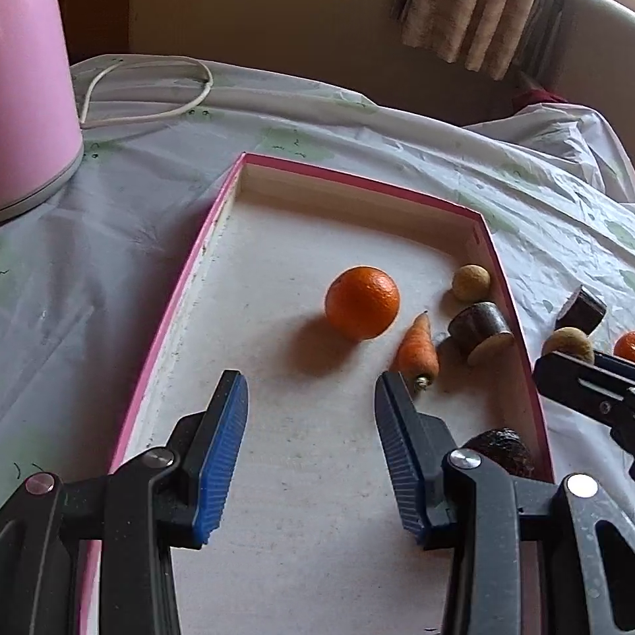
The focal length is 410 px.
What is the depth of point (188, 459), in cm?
7.6
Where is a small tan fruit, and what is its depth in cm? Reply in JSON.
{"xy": [471, 283], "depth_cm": 24.6}
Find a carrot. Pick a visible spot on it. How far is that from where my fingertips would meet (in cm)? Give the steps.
Where the fingertips would meet: pixel (309, 378), depth ≈ 13.1 cm
Carrot: pixel (417, 351), depth ≈ 20.1 cm
Forward = object depth − fingertip depth = 20.1 − 13.1 = 7.0 cm
Right of the fingertips ≈ 5.5 cm
Down from the fingertips ≈ 0.5 cm
Straight-line distance = √(forward² + right² + down²) = √(7.0² + 5.5² + 0.5²) = 8.9 cm
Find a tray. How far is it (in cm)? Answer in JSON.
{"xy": [194, 268], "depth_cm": 20.9}
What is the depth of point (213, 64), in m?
0.47
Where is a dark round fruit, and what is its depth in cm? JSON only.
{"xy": [504, 451], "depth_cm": 15.5}
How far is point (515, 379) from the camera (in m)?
0.20
